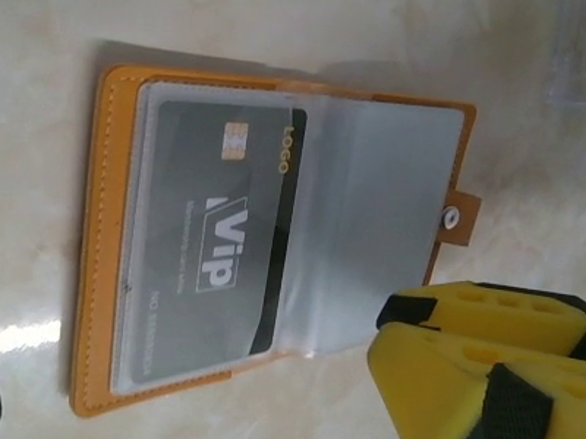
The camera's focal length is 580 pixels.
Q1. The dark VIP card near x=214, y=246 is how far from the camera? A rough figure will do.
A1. 18 centimeters.

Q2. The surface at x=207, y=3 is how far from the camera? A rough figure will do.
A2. 16 centimeters.

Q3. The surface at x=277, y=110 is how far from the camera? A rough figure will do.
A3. 18 centimeters.

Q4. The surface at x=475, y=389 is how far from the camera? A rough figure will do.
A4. 15 centimeters.

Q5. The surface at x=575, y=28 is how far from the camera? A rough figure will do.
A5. 29 centimeters.

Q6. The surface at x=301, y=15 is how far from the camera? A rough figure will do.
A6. 18 centimeters.

